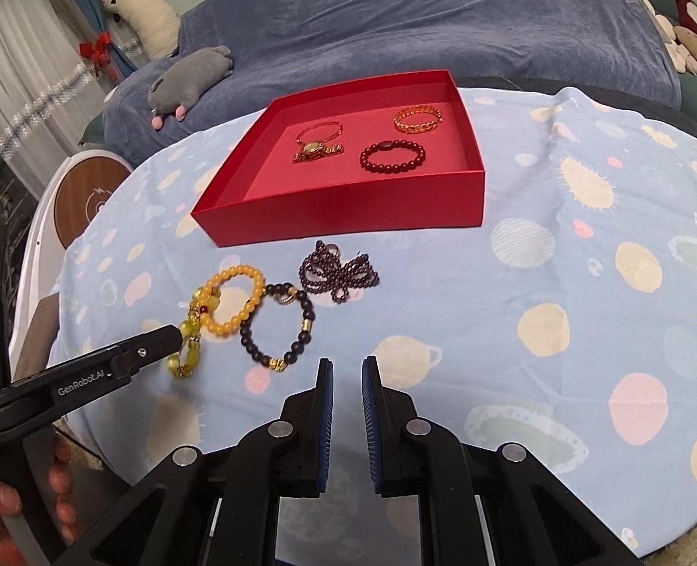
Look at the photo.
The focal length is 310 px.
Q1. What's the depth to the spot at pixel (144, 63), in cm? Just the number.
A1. 119.7

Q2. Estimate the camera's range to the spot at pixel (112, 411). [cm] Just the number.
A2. 20.7

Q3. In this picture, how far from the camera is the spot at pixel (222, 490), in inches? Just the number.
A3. 2.5

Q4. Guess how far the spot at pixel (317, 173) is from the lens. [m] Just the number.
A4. 0.311

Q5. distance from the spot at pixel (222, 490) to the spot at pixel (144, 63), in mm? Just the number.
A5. 2137

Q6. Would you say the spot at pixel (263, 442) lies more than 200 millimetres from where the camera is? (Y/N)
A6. N

